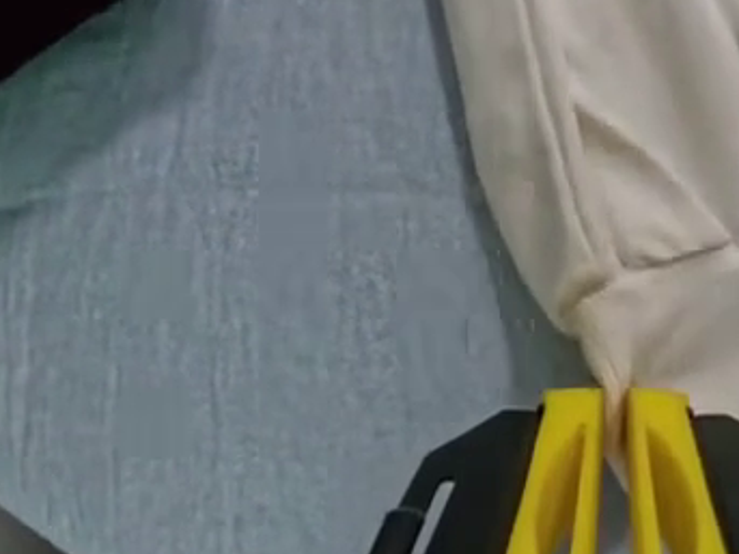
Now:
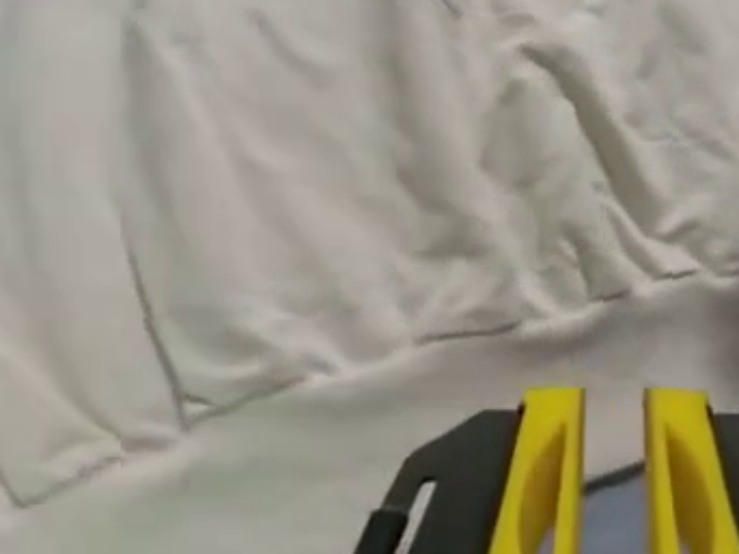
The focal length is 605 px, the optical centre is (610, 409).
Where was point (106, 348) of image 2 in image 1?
[720, 143]
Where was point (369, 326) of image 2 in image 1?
out of view
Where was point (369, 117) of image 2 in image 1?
out of view
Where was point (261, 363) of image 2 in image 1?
out of view
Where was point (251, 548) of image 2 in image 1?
out of view
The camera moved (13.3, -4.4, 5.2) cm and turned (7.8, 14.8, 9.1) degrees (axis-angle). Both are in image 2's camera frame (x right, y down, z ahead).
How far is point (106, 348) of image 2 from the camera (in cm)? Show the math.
Match in image 1: (720, 143)
Lens distortion: too large to triangulate
Depth by eye ≈ 15.2 cm
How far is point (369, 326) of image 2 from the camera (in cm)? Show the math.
Match in image 1: out of view, so can't triangulate
Depth by eye ≈ 19.3 cm
